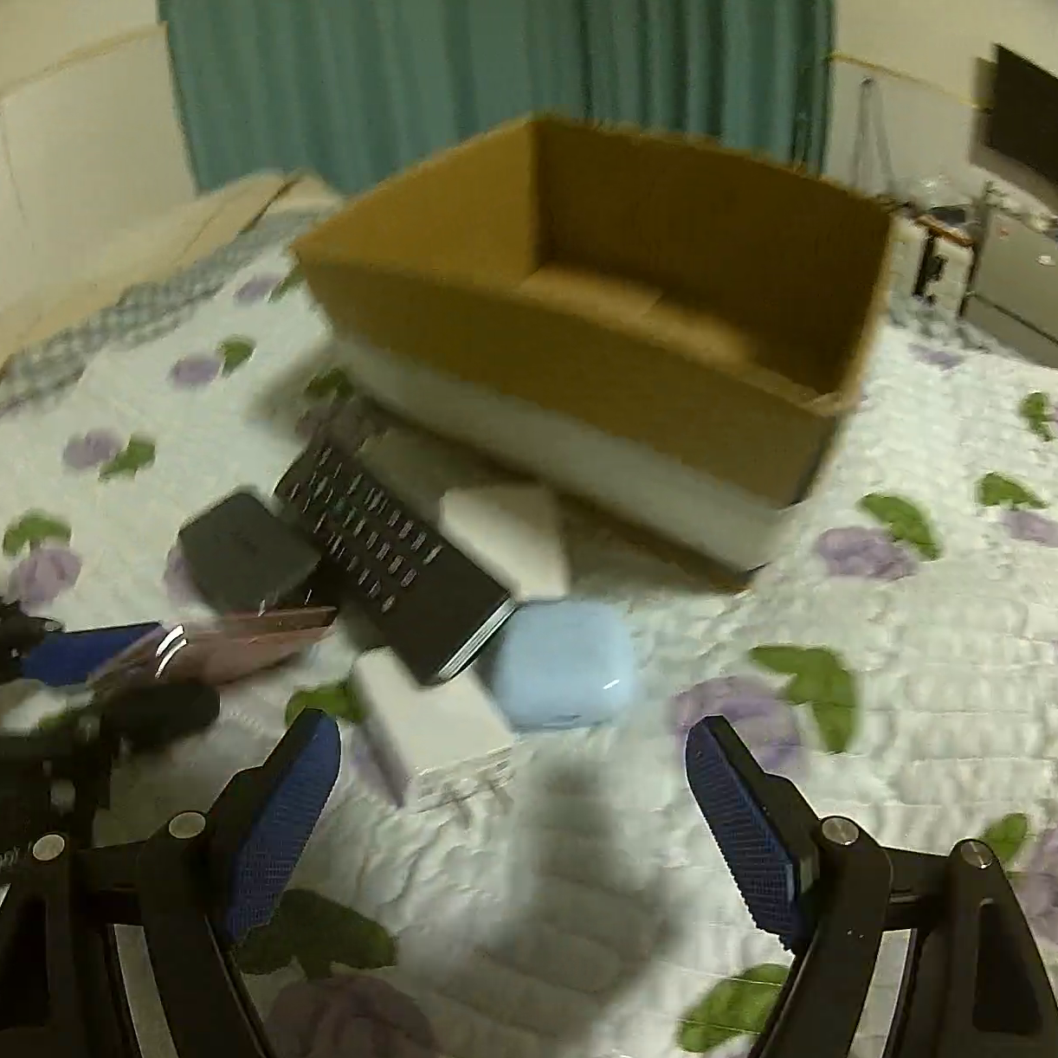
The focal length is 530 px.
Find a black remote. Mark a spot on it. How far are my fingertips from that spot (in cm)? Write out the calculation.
Where the fingertips would meet: pixel (519, 721), depth ≈ 12.9 cm
Black remote: pixel (430, 600), depth ≈ 17.3 cm
Forward = object depth − fingertip depth = 17.3 − 12.9 = 4.4 cm
Right of the fingertips ≈ -2.9 cm
Down from the fingertips ≈ -2.8 cm
Distance = √(forward² + right² + down²) = √(4.4² + (-2.9)² + (-2.8)²) = 6.0 cm
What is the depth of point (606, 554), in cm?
21.9
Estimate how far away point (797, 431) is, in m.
0.12
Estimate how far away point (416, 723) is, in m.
0.16
